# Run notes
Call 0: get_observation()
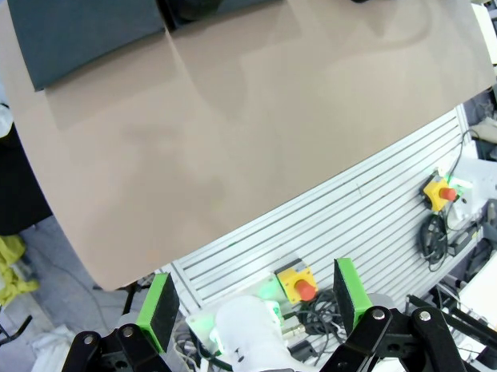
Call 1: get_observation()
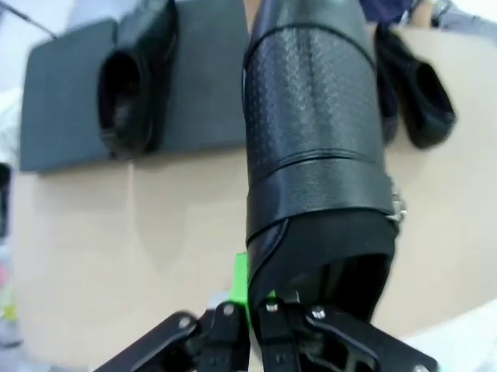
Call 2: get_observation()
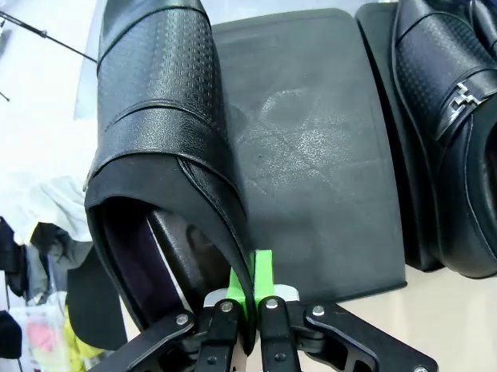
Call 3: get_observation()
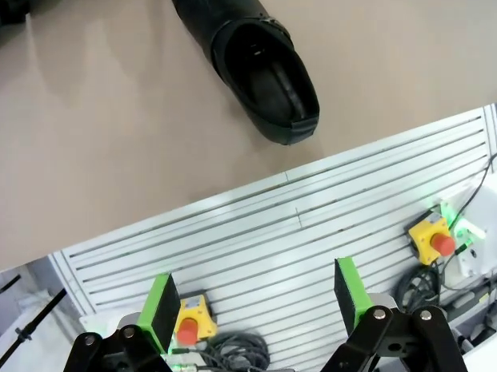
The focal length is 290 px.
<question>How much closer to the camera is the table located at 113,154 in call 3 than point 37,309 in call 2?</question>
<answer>72.0cm</answer>
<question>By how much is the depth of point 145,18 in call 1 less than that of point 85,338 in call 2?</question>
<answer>42.6cm</answer>
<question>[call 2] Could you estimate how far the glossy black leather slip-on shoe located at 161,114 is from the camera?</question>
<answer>11.1cm</answer>
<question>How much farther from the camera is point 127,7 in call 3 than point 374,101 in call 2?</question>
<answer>8.6cm</answer>
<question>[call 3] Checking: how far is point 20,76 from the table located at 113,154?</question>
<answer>20.6cm</answer>
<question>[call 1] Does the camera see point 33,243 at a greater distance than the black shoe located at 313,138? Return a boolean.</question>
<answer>True</answer>
